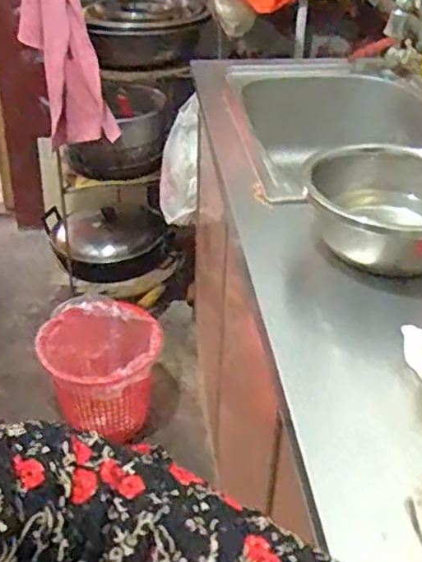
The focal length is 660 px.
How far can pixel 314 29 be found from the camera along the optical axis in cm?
181.3

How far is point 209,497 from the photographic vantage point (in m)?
0.289

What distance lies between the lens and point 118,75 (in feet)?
4.765

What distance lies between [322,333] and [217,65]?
2.014ft

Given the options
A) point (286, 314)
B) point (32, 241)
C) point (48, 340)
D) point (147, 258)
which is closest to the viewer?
point (286, 314)

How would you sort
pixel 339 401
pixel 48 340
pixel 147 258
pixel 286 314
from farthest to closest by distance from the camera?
pixel 147 258
pixel 48 340
pixel 286 314
pixel 339 401

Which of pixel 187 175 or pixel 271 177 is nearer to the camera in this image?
pixel 271 177

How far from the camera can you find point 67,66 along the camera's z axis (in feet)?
4.457

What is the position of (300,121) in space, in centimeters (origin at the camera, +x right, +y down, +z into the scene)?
(17.7, -31.5, 128.2)

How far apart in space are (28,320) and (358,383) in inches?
50.11

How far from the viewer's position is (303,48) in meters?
1.852

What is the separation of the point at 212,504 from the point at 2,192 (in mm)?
2053

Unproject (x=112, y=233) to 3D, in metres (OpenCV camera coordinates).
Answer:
(-0.269, -0.130, 1.789)

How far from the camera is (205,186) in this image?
1.451 metres

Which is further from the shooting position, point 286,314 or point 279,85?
point 279,85

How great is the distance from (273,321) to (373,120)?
2.103ft

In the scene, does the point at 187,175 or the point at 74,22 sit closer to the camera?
the point at 74,22

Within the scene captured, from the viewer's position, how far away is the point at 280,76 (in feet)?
4.025

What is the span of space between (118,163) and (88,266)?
0.315 m

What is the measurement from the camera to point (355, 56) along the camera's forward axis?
1.225 m

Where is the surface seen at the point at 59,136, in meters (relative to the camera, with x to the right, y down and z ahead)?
(-0.348, -0.332, 1.490)

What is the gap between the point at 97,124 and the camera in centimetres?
146.9

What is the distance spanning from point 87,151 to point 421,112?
756mm
